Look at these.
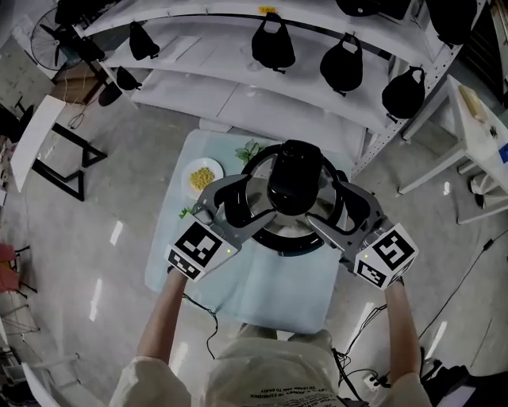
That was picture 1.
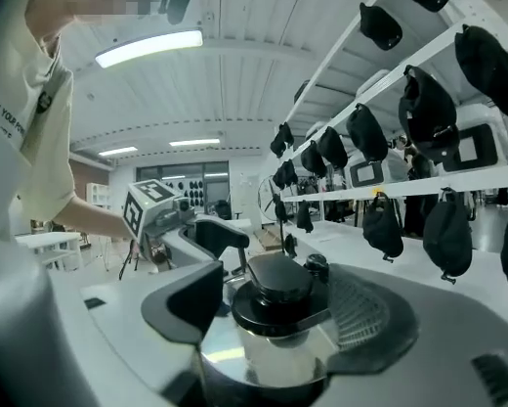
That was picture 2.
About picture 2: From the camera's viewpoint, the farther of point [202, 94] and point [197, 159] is point [197, 159].
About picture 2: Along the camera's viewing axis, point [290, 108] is 2.65 m out.
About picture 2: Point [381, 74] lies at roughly 0.44 m from the camera.
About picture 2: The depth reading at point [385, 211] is 0.42 m.
